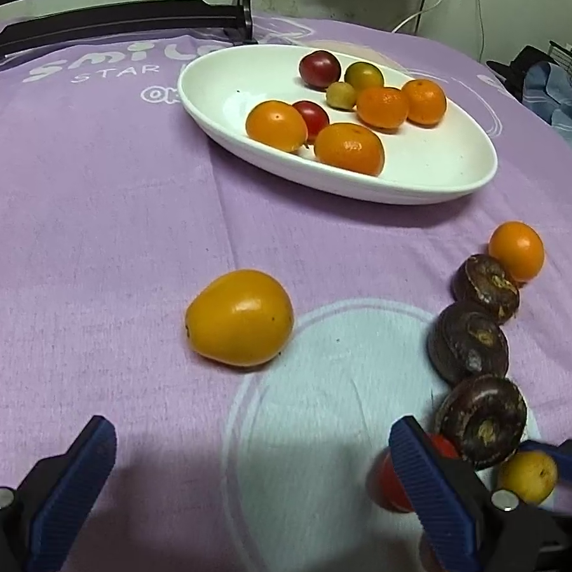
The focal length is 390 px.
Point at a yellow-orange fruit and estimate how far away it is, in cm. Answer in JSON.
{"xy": [238, 318], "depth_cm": 14.2}
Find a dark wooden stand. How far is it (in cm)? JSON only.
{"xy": [98, 18], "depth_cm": 33.8}
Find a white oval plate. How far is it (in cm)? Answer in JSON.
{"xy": [442, 164], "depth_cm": 27.0}
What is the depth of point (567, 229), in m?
0.26
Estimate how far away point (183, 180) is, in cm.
22.4
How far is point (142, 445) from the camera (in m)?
0.14
